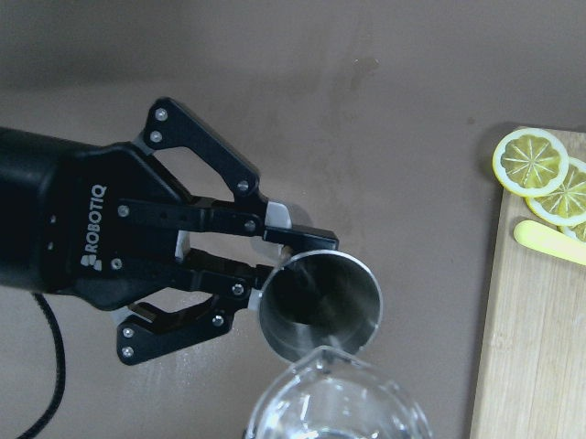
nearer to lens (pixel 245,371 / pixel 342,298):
Pixel 342,298
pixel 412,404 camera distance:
14.9 inches
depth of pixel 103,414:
16.4 inches
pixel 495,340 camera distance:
14.2 inches
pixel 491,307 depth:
14.4 inches
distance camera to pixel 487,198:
15.0 inches
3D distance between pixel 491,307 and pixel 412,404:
4.4 inches
